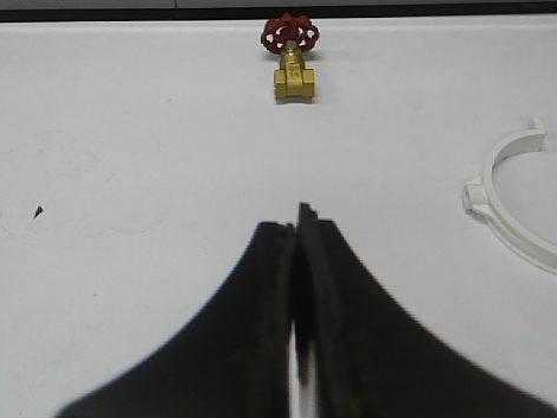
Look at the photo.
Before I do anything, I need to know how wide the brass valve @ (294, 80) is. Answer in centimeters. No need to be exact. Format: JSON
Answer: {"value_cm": 3}
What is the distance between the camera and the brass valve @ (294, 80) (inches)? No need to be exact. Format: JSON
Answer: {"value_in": 19}
